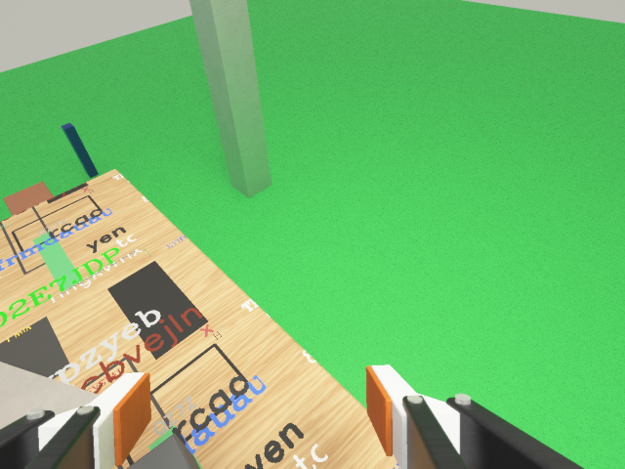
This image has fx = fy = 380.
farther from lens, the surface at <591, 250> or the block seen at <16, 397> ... the surface at <591, 250>
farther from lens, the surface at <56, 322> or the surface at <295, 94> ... the surface at <295, 94>
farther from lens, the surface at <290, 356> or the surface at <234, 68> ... the surface at <234, 68>
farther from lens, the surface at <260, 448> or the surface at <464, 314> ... the surface at <464, 314>
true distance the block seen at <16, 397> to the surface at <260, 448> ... 19.8 cm
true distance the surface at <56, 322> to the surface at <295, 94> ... 262.2 cm
